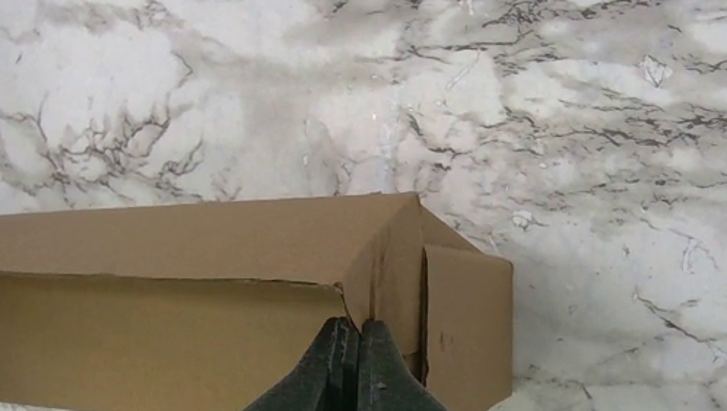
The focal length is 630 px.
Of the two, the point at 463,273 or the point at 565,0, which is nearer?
the point at 463,273

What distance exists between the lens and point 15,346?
231mm

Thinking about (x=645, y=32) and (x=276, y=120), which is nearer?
(x=645, y=32)

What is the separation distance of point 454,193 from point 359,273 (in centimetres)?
11.3

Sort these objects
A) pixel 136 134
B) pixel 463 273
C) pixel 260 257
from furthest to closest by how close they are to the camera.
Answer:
pixel 136 134 > pixel 463 273 > pixel 260 257

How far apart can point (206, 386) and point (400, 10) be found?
0.544 ft

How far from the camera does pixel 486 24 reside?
0.249 metres

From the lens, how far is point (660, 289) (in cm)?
21.5

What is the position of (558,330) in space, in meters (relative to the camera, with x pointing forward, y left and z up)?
(0.230, -0.072, -0.046)

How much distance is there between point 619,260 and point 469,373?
0.224ft

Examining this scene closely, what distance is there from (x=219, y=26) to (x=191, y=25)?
0.057 ft

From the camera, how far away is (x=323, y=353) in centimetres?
11.7

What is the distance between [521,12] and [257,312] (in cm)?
14.9

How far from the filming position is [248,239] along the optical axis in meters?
0.170

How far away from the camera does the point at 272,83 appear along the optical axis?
29.2 cm

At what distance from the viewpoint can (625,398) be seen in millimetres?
218

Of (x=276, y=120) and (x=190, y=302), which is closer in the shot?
(x=190, y=302)

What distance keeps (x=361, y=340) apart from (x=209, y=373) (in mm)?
94

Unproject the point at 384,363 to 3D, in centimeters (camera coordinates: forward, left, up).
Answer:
(11.0, -0.4, -2.8)

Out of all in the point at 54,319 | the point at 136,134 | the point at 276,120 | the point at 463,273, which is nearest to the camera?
the point at 463,273

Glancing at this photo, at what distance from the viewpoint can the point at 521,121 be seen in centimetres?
24.1

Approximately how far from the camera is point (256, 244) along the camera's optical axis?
0.545 feet

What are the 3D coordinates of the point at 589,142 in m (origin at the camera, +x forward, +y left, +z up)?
(0.229, -0.082, 0.023)
